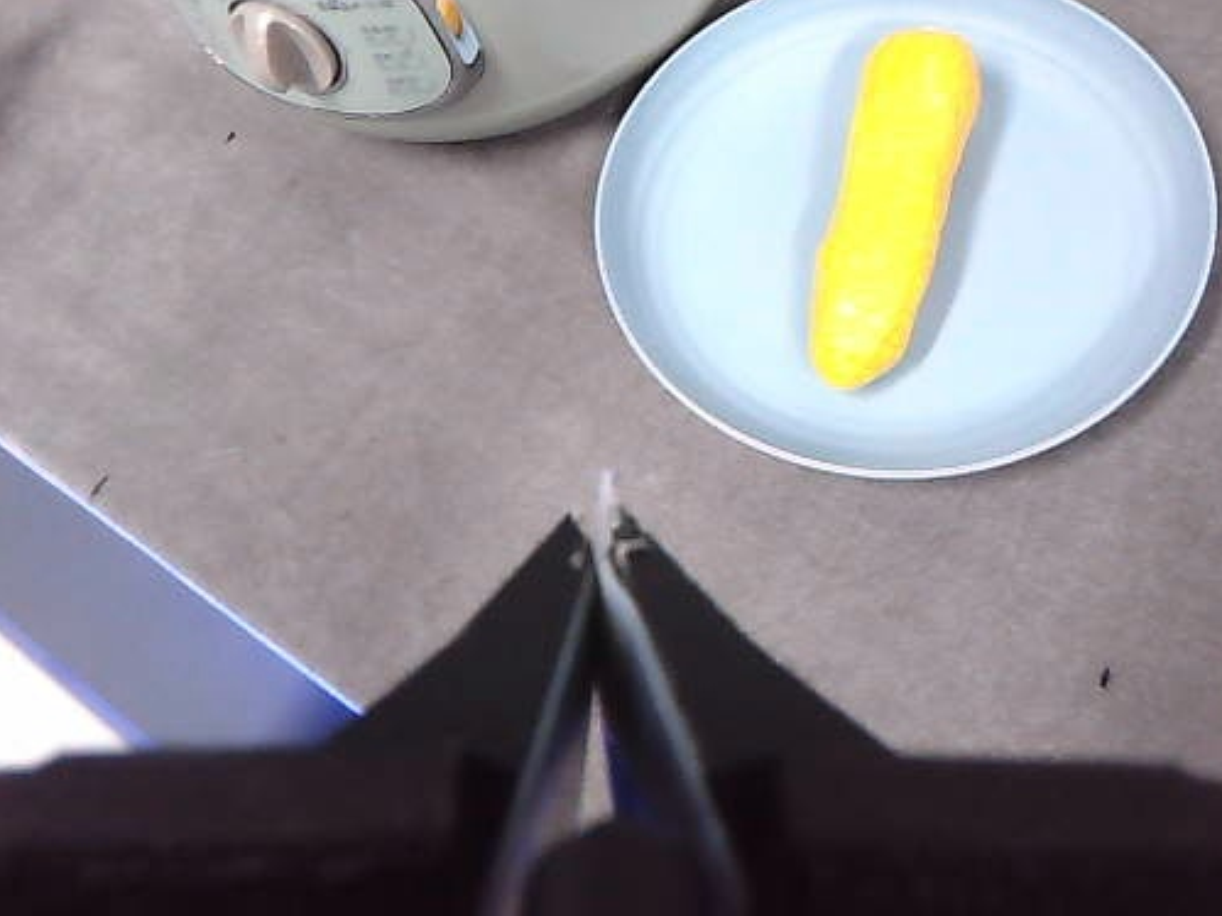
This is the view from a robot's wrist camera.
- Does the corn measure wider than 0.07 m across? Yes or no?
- no
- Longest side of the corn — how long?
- 0.128 m
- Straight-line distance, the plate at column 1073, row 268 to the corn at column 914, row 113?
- 0.073 m
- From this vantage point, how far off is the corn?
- 0.364 m
